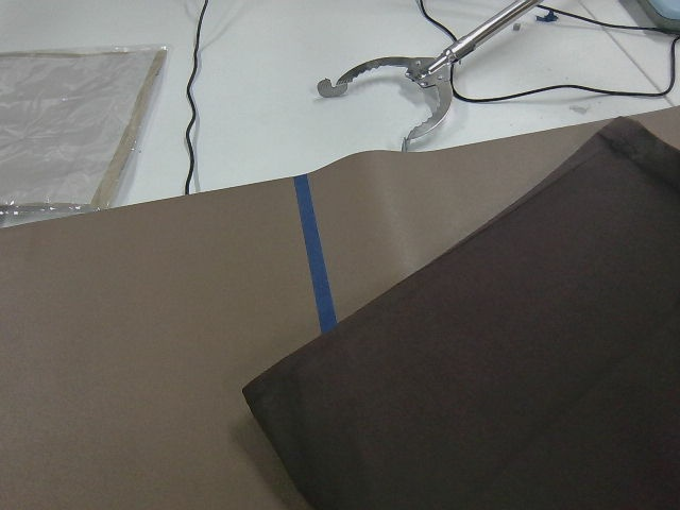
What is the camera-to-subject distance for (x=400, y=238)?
323 millimetres

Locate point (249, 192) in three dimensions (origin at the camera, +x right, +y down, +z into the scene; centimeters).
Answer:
(-6.6, -4.7, 35.5)

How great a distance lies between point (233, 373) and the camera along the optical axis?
11.02 inches

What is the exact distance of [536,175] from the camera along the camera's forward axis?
347 millimetres

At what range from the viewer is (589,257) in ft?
1.005

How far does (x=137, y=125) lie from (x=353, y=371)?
16.92 inches

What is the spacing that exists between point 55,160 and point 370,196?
1.244 feet

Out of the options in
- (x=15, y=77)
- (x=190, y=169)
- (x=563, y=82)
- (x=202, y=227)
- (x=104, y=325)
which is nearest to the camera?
(x=104, y=325)

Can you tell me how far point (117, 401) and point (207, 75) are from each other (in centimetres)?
45.8

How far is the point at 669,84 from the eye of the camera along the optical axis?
1.806 feet

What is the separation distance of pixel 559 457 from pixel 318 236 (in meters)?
0.187

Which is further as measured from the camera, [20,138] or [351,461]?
[20,138]

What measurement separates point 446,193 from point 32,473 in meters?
0.294

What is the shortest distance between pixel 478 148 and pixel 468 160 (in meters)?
0.015

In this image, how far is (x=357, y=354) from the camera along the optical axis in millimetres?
276

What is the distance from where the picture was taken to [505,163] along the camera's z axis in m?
0.354

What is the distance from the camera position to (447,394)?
257mm

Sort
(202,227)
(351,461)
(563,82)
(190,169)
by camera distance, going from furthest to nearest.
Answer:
1. (563,82)
2. (190,169)
3. (202,227)
4. (351,461)

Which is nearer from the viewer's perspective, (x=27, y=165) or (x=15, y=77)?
(x=27, y=165)

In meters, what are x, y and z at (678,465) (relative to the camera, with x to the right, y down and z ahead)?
(0.163, 0.100, 0.236)

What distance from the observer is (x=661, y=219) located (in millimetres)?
317

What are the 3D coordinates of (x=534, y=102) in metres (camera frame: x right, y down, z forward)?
(0.215, -0.172, 0.547)

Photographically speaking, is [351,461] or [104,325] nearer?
[351,461]
